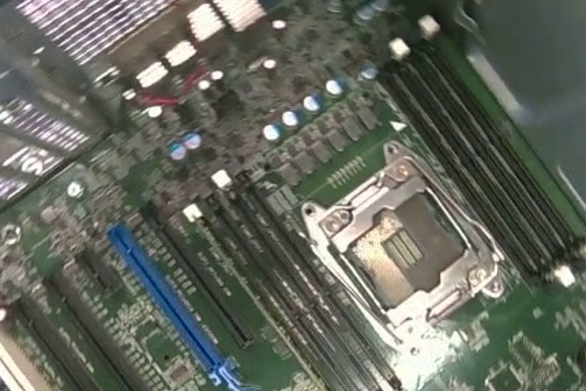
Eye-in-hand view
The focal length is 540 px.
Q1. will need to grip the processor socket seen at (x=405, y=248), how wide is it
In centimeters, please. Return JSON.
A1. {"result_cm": 7.5}

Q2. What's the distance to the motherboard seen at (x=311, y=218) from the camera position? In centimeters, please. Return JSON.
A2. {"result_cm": 28.9}

